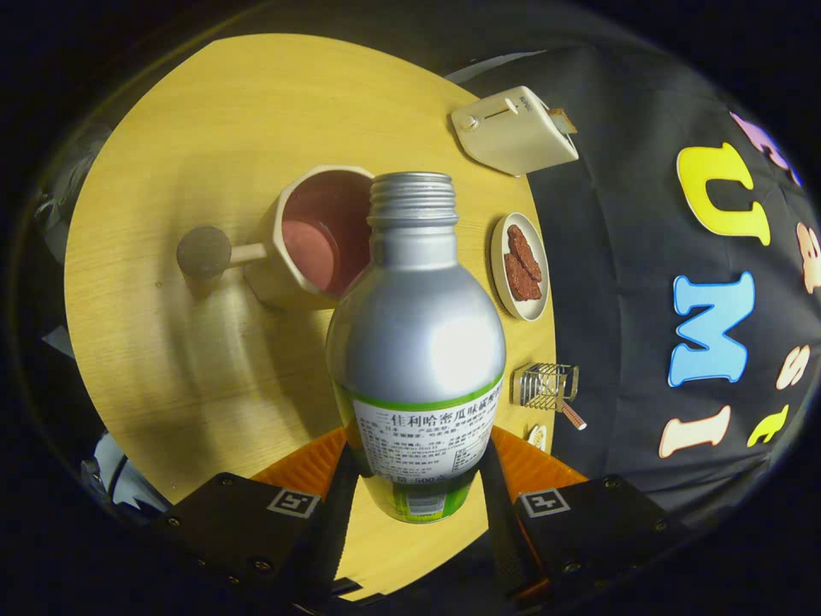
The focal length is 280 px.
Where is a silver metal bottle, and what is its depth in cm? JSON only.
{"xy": [416, 341], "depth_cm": 7.6}
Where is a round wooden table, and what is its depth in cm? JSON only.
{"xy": [211, 171], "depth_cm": 16.7}
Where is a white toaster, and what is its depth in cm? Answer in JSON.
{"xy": [512, 127], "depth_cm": 30.6}
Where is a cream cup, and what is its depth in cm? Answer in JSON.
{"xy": [314, 234], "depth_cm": 23.4}
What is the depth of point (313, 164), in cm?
23.8
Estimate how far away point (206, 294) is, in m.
0.18
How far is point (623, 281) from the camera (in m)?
0.58
